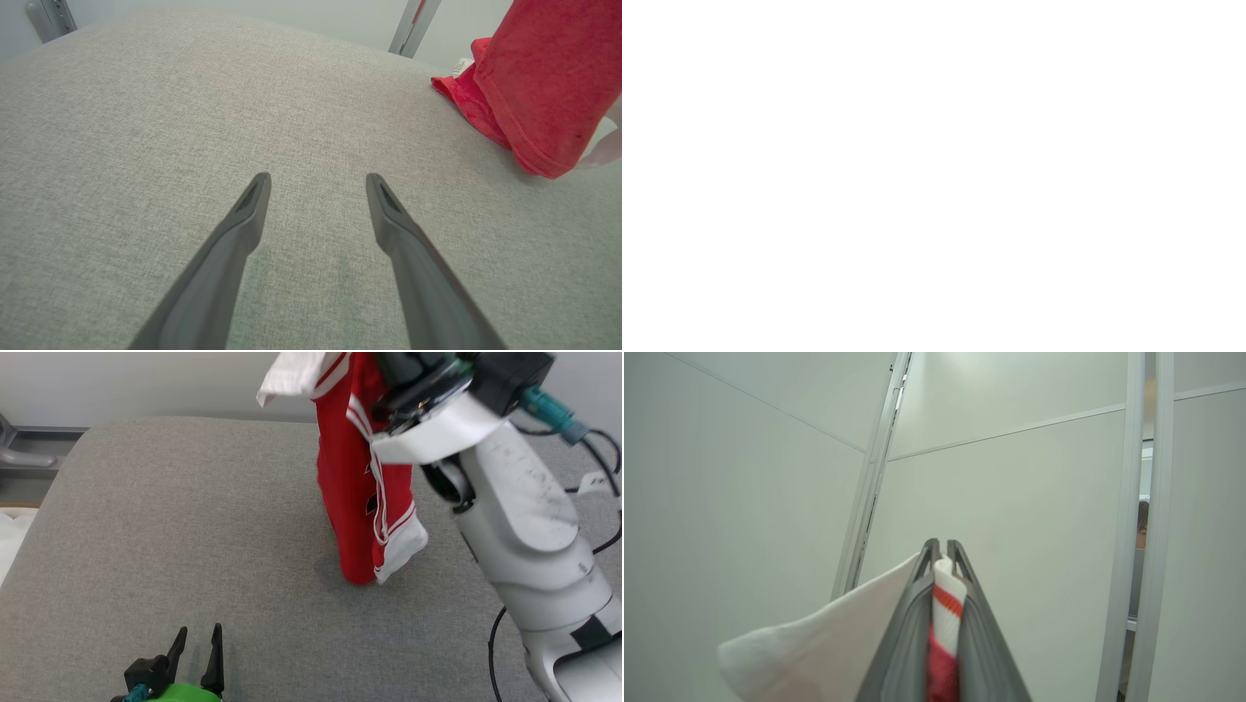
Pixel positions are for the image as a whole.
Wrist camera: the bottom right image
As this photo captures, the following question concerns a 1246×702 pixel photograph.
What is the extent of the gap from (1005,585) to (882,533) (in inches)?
15.12

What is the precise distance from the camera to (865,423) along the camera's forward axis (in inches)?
29.70

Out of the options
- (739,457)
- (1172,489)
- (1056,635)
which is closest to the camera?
(1172,489)

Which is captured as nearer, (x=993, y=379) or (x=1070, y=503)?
(x=1070, y=503)

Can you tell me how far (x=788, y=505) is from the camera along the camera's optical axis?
607 millimetres

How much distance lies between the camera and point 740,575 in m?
0.536

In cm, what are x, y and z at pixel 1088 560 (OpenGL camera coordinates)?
(26.3, -5.7, -40.5)

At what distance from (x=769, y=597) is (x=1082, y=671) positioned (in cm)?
67.2

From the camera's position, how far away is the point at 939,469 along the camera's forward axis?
0.633 m

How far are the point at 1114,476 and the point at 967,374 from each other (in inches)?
18.04

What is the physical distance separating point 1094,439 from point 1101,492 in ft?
0.338

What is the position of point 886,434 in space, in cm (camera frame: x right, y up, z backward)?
(-15.3, 29.2, -76.1)

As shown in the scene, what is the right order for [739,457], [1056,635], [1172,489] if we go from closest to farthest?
[1172,489], [1056,635], [739,457]

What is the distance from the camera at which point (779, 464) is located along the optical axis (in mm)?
588

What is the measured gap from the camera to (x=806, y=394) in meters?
0.620

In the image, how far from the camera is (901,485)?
27.70 inches

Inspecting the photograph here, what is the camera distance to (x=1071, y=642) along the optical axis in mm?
395

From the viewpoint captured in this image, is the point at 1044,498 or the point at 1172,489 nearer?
the point at 1172,489

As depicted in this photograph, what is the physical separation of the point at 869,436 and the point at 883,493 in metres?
0.197

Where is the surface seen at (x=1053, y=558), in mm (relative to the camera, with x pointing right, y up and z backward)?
(217, -58, -437)

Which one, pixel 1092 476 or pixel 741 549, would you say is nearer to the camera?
pixel 1092 476

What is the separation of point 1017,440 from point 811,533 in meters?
0.574

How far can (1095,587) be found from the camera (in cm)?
39.2
